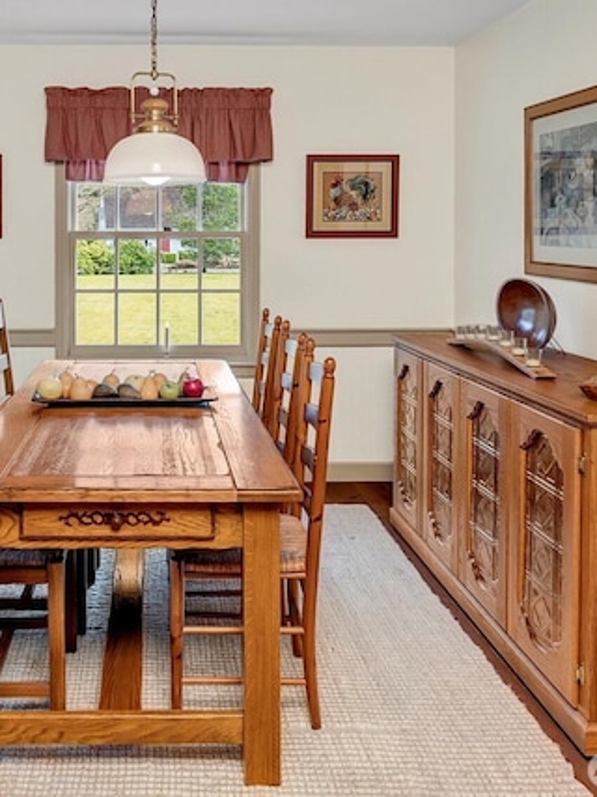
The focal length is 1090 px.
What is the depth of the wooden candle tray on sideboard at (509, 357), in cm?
387.1
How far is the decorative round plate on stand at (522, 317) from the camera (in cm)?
430.9
